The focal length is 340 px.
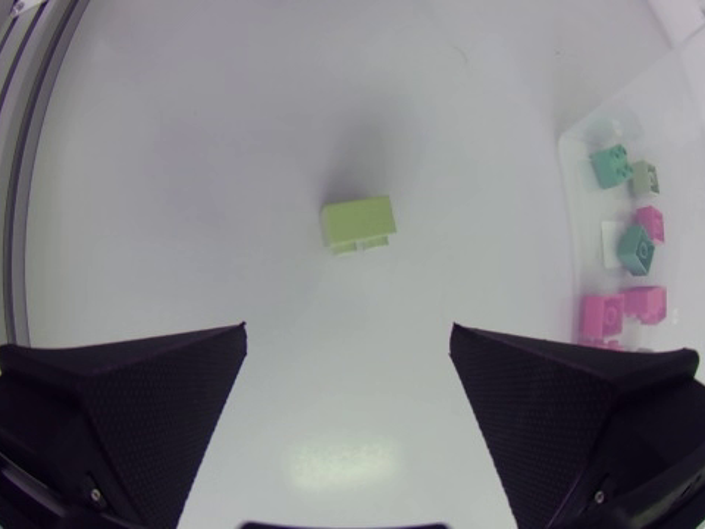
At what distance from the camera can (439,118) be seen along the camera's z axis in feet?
0.647

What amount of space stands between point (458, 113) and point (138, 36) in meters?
0.238

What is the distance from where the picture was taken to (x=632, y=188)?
0.227m

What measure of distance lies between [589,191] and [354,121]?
0.655 feet

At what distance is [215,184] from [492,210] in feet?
0.561

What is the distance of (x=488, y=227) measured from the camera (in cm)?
20.1

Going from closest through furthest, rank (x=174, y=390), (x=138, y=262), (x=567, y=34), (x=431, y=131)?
(x=174, y=390) < (x=138, y=262) < (x=431, y=131) < (x=567, y=34)

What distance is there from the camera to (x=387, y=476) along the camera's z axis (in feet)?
0.608

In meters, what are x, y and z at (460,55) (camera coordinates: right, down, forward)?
(0.080, -0.154, 0.203)

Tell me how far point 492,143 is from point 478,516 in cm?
28.6

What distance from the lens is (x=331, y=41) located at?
0.609 feet

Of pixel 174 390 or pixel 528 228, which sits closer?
pixel 174 390

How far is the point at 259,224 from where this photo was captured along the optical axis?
17.6 cm

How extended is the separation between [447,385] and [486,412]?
0.402 feet

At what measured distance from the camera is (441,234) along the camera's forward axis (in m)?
0.195

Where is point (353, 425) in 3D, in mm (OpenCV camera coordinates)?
(0, 96, 182)

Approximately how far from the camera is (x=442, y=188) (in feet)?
0.642

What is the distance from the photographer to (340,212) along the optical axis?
152 mm

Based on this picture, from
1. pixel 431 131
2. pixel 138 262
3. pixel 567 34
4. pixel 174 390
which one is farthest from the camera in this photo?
pixel 567 34

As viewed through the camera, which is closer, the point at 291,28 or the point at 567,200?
the point at 291,28

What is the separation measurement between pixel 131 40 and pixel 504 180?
11.26 inches

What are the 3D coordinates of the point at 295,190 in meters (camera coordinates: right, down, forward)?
(-0.031, -0.041, 0.180)

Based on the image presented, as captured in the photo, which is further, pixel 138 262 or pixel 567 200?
pixel 567 200
